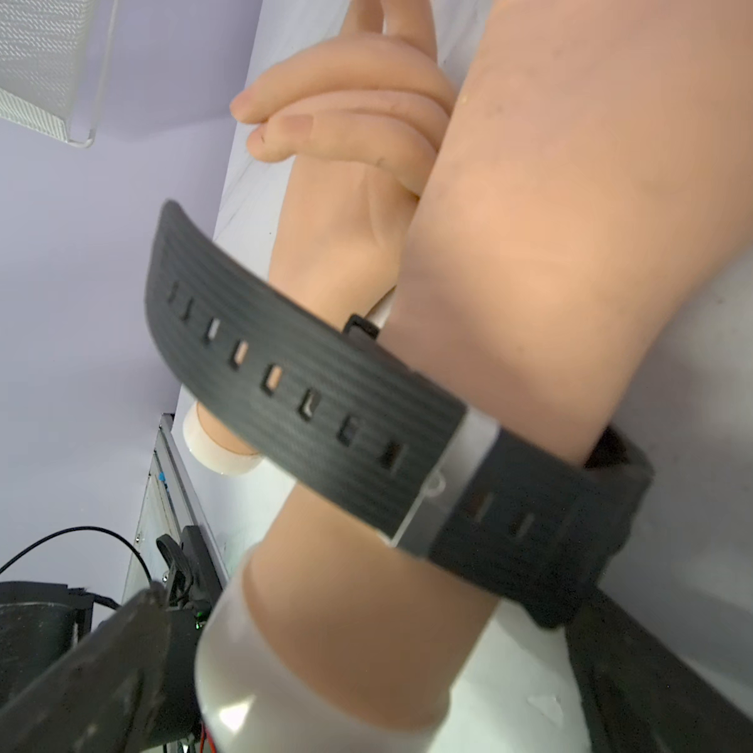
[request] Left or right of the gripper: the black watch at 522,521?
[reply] right
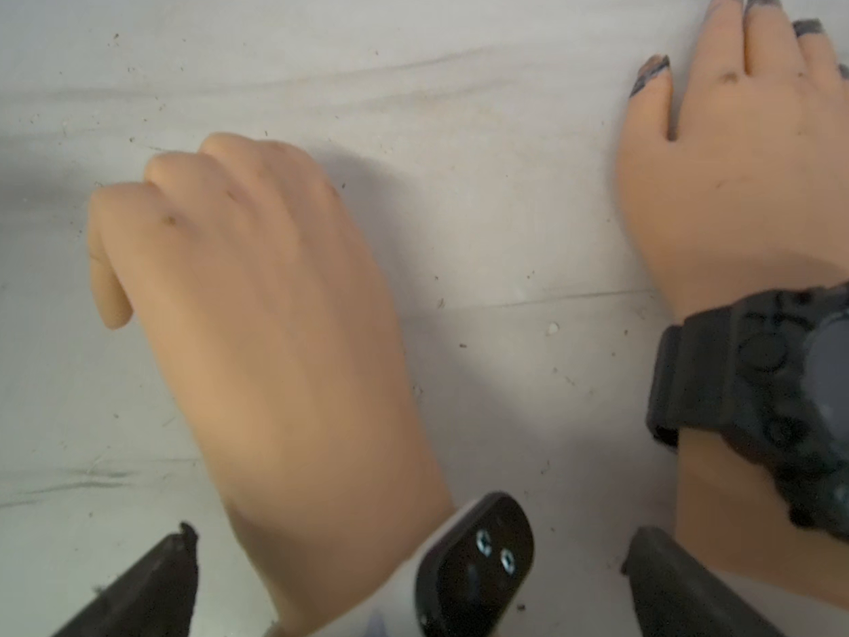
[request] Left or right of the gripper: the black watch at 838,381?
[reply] right
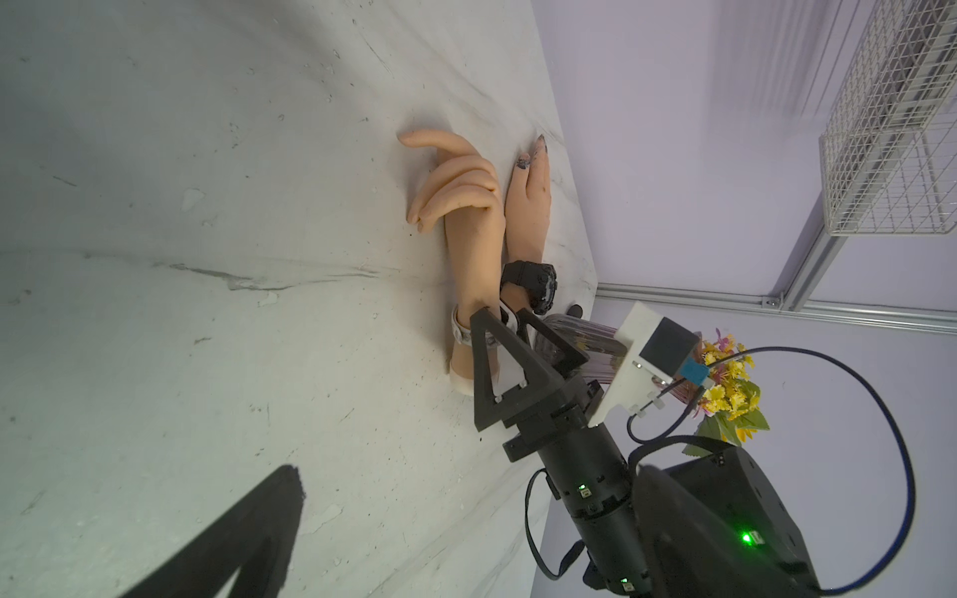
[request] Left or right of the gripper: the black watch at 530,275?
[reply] right
